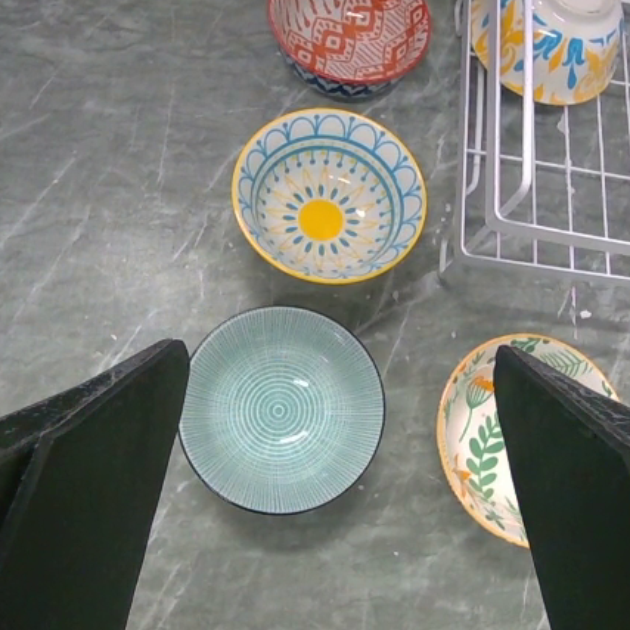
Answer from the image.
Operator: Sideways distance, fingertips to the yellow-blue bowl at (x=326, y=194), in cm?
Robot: About 1.7 centimetres left.
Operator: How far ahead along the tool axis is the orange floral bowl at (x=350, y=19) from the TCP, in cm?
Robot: Roughly 37.1 centimetres ahead of the tips.
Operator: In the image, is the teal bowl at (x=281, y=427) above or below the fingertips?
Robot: In the image, the teal bowl at (x=281, y=427) is below the fingertips.
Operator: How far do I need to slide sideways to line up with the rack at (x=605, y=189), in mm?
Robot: 207 millimetres right to line up with the rack at (x=605, y=189).
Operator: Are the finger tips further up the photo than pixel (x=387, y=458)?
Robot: Yes.
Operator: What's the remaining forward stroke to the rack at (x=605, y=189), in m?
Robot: Something like 0.278 metres.
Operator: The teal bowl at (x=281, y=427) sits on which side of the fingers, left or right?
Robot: I'm going with left.
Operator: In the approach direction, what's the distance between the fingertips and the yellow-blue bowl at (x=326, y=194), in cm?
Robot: 23.2 centimetres along the approach axis.
